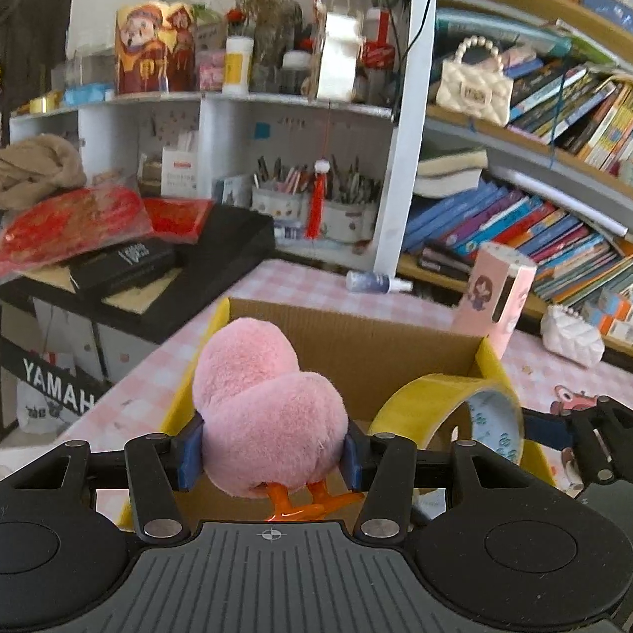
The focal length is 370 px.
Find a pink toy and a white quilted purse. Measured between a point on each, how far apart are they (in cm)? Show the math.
Pink toy: at (275, 423), depth ≈ 10.9 cm
White quilted purse: at (474, 91), depth ≈ 42.4 cm
Gap in the image plane ≈ 50.5 cm
Depth gap = 42.4 - 10.9 = 31.5 cm
Distance = sqrt(gap in the image plane^2 + depth gap^2) = sqrt(50.5^2 + 31.5^2) = 59.5 cm
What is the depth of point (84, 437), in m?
0.305
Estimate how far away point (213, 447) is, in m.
0.115
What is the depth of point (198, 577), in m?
0.047
